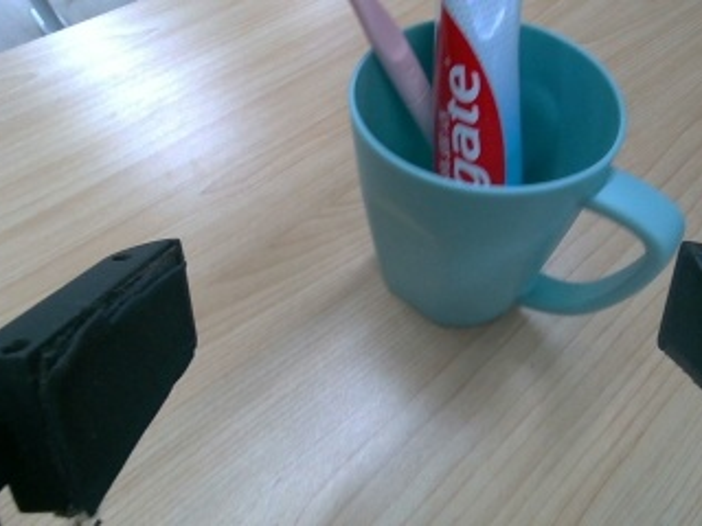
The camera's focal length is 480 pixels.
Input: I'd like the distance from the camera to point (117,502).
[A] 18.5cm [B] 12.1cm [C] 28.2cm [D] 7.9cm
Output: A
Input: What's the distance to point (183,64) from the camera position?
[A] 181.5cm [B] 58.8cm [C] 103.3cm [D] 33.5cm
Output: D
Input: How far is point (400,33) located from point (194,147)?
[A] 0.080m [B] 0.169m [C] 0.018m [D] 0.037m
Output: B
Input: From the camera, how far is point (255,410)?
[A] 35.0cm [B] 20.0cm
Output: B
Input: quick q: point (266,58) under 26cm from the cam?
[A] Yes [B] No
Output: B
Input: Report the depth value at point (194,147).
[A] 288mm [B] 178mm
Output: A
